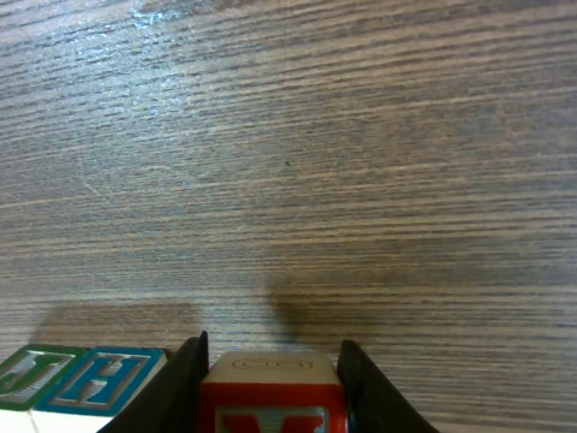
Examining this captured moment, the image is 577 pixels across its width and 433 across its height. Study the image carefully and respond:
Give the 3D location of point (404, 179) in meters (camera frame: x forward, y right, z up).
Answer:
(0.100, 0.029, 0.009)

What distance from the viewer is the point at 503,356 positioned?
0.110 metres

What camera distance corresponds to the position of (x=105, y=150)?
0.112 metres

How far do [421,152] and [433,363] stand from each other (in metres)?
0.062

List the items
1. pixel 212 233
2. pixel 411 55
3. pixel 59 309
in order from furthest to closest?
pixel 59 309 → pixel 212 233 → pixel 411 55

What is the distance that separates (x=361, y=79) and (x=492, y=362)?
8.6cm

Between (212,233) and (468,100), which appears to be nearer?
(468,100)

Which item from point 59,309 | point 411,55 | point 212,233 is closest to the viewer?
point 411,55

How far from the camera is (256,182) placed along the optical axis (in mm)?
107

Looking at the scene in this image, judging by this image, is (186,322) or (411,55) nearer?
(411,55)

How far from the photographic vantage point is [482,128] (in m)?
0.093

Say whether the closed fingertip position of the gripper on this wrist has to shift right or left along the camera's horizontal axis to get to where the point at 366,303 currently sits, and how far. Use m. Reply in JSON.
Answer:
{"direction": "right", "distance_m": 0.026}

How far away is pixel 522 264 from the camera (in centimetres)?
10.1

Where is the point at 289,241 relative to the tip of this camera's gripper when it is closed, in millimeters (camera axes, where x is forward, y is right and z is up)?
(16, 4, 28)

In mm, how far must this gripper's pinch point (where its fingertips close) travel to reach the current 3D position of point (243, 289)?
29

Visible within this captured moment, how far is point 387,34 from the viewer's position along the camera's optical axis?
0.296 ft

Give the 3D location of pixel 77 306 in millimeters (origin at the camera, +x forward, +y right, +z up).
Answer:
(134, -74, -32)

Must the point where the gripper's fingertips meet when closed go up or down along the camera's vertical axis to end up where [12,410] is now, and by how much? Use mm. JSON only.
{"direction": "down", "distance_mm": 24}

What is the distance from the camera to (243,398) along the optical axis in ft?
0.249

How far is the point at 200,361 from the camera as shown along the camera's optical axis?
84 mm

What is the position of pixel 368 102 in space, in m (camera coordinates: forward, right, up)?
(0.096, 0.019, 0.028)

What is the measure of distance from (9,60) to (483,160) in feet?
0.434

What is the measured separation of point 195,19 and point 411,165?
65mm

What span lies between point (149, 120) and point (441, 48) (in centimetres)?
7.6

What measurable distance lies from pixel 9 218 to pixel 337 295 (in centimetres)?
11.1

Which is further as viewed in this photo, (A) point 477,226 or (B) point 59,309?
(B) point 59,309

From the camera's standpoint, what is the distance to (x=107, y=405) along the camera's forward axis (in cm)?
11.0
